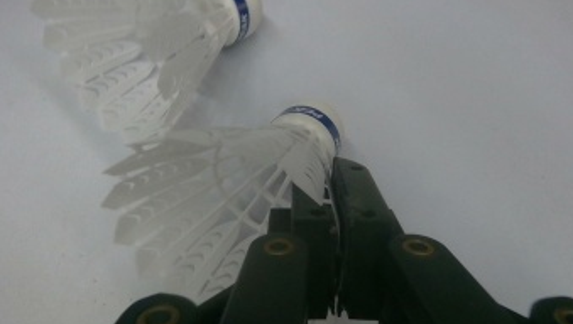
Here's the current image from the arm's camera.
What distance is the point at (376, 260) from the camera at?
7.7 centimeters
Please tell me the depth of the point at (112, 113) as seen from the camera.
14.4 centimeters
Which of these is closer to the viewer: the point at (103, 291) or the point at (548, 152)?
the point at (103, 291)
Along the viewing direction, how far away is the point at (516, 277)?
14.4 centimeters
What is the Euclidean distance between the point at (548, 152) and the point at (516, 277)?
6.6 centimeters
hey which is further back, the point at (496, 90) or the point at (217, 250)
the point at (496, 90)
